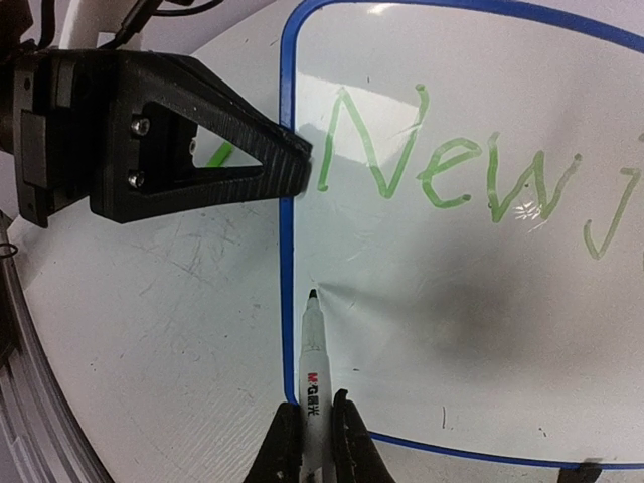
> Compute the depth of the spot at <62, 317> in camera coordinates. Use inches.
11.5 in from the camera.
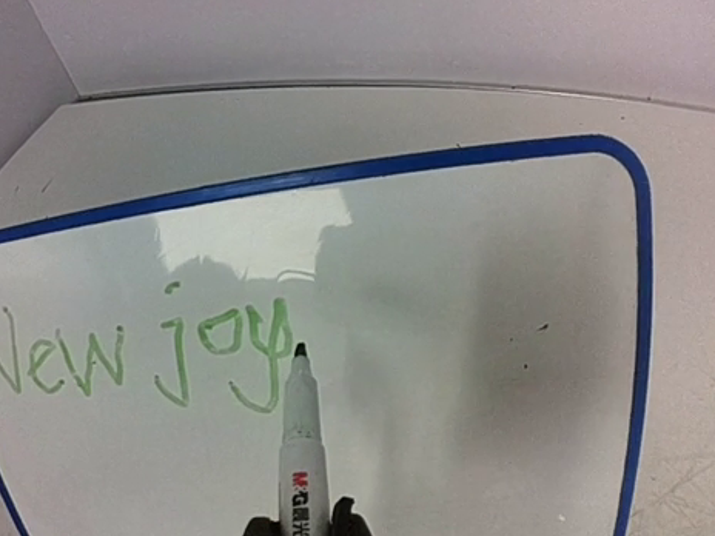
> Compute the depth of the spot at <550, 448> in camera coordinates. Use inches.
7.0 in from the camera.
